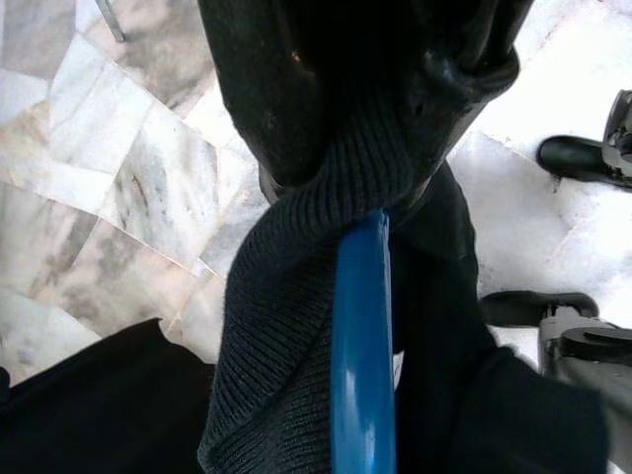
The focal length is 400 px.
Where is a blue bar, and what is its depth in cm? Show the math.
Location: (362, 395)
Endpoints: (331, 344), (392, 342)
Apparent size = sqrt((392 - 331)^2 + (344 - 342)^2) = 61 px
Real size ≈ 1.0 cm
Depth = focal length * real size / apparent size = 400 * 1.0 / 61 = 6.6 cm
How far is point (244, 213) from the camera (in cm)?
88.7
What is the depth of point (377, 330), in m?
0.068
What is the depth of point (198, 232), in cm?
92.7
